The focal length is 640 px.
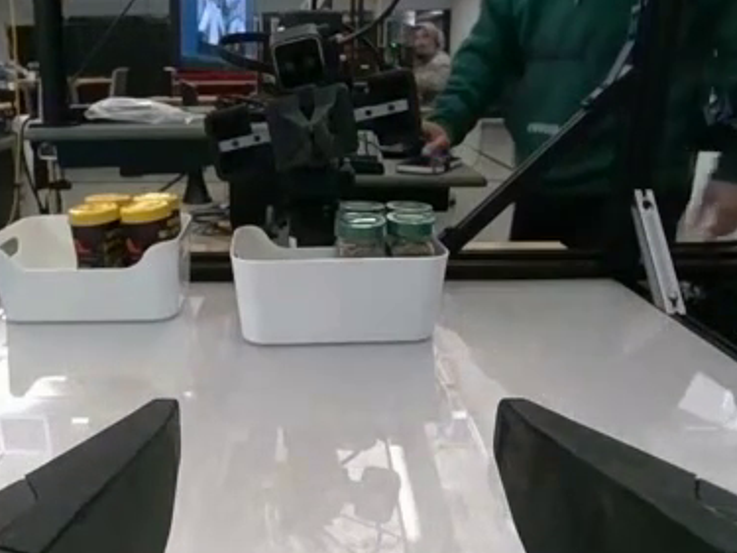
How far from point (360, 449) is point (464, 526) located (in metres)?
0.091

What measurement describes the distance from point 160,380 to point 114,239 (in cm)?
18.2

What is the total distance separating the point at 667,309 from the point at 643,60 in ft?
0.884

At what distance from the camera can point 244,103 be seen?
57.7 cm

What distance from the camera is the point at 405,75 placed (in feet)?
1.908

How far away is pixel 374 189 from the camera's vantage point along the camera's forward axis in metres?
1.108

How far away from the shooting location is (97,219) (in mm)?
590

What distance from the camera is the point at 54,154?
1082 millimetres

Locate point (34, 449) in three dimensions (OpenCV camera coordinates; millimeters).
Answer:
(-222, 115, 392)

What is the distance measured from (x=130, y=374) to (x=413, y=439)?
23.9 centimetres

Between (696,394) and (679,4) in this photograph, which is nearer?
(696,394)

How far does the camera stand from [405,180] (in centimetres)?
110.9

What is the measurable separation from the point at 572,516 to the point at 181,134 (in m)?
1.077

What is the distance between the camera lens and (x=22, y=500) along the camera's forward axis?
6.3cm

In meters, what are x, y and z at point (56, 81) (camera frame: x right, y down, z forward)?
(-0.558, -0.349, 1.088)

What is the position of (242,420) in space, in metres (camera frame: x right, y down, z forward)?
(-0.090, 0.103, 0.443)

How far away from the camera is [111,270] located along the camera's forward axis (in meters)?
0.592

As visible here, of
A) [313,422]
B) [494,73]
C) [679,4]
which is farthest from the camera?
[494,73]

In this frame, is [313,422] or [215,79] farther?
[215,79]

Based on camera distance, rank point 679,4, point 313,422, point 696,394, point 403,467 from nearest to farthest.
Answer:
point 403,467
point 313,422
point 696,394
point 679,4

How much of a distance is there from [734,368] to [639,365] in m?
0.073

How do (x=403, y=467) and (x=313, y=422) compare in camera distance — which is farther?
(x=313, y=422)

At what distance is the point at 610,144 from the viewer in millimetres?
832
